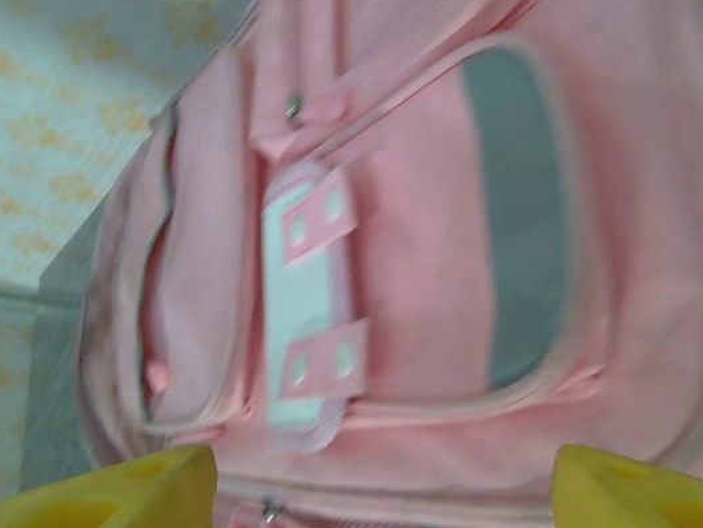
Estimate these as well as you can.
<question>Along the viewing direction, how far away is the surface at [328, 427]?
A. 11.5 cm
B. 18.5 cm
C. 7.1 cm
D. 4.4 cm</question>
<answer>B.</answer>
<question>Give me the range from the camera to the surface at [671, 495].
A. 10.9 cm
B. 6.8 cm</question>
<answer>B.</answer>
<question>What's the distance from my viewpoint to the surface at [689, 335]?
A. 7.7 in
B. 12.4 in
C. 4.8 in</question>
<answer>C.</answer>
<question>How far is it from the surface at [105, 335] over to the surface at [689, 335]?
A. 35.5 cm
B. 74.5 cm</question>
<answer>A.</answer>
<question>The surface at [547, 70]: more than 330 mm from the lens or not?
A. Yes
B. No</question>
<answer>B.</answer>
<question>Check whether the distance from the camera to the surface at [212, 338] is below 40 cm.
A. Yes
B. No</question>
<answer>A.</answer>
